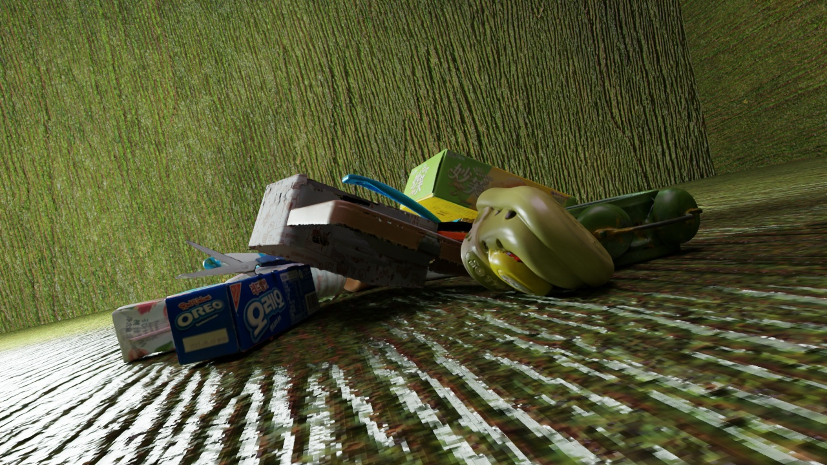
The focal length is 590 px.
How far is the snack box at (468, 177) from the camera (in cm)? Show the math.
Opposite edges: (430, 157), (565, 206)
True size across the view ≈ 20.7 cm
Apparent size = √((565 - 430)² + (206 - 157)²) = 144 px
Depth = focal length · true size / apparent size = 590 · 20.7 / 144 = 84.8 cm
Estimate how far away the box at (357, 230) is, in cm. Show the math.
Opposite edges: (257, 212), (466, 275)
True size across the view ≈ 22.3 cm
Apparent size = √((466 - 257)² + (275 - 212)²) = 218 px
Depth = focal length · true size / apparent size = 590 · 22.3 / 218 = 60.4 cm
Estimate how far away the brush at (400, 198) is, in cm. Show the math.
Opposite edges: (342, 177), (466, 232)
True size across the view ≈ 17.9 cm
Apparent size = √((466 - 342)² + (232 - 177)²) = 136 px
Depth = focal length · true size / apparent size = 590 · 17.9 / 136 = 77.7 cm
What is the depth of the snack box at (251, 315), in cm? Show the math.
Opposite edges: (171, 331), (316, 295)
True size across the view ≈ 13.7 cm
Apparent size = √((316 - 171)² + (331 - 295)²) = 149 px
Depth = focal length · true size / apparent size = 590 · 13.7 / 149 = 54.2 cm
